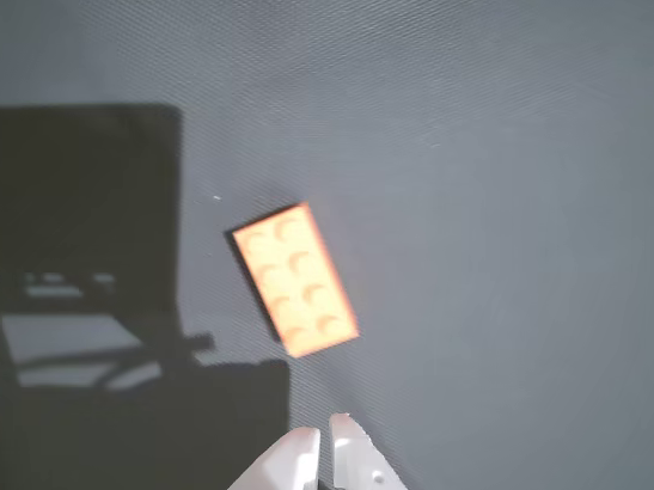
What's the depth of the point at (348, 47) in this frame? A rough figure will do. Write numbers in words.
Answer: One hundred one millimetres
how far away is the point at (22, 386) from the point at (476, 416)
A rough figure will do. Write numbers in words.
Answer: One hundred twenty-five millimetres
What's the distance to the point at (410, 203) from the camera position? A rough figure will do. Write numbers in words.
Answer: One hundred six millimetres
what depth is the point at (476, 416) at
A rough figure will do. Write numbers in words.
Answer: One hundred thirteen millimetres
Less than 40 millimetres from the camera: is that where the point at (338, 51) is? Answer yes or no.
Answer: No
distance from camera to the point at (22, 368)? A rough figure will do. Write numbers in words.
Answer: One hundred four millimetres
